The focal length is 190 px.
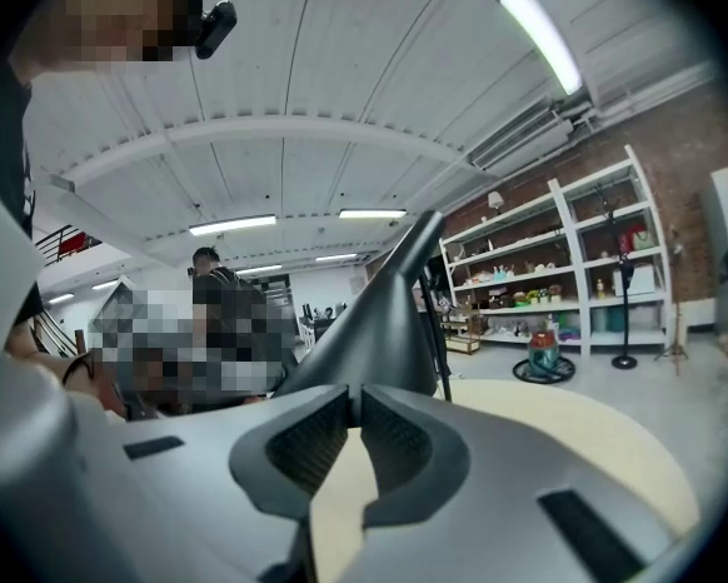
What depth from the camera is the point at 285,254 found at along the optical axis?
452.6 centimetres

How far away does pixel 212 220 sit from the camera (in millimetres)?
2433

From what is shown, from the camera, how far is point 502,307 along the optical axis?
7.851 ft

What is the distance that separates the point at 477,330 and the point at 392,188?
269.3 cm

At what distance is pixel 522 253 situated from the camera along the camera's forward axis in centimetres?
232.5

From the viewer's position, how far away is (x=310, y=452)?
6.3 cm

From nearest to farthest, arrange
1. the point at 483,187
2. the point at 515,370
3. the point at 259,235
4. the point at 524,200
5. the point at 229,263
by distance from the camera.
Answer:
the point at 515,370, the point at 524,200, the point at 483,187, the point at 259,235, the point at 229,263

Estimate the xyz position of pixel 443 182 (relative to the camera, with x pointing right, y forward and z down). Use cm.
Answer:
(138.7, 288.6, -190.1)

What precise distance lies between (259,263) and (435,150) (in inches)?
171.22

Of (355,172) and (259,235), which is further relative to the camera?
(259,235)

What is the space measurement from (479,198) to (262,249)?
472.2cm

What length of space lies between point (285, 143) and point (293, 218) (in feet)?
5.576

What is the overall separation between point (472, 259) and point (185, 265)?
18.730 ft

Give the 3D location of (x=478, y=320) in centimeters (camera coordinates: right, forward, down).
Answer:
(179.1, 268.6, 45.5)

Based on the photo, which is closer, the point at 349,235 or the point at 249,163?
the point at 249,163

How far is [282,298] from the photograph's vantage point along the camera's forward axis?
4326mm

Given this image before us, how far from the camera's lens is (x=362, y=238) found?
16.506 feet

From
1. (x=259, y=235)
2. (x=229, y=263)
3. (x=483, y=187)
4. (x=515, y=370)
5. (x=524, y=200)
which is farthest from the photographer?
(x=229, y=263)

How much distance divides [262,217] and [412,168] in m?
2.213

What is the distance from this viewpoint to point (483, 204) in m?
2.815

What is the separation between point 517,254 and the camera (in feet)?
7.893

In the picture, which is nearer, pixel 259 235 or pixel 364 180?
pixel 364 180

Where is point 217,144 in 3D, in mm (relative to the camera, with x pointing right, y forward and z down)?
(-1406, 1254, -1432)
